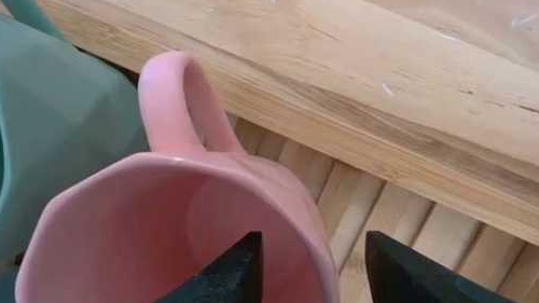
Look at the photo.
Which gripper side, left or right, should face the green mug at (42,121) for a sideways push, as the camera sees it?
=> left
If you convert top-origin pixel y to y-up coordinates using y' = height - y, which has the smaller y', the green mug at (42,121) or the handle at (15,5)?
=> the green mug
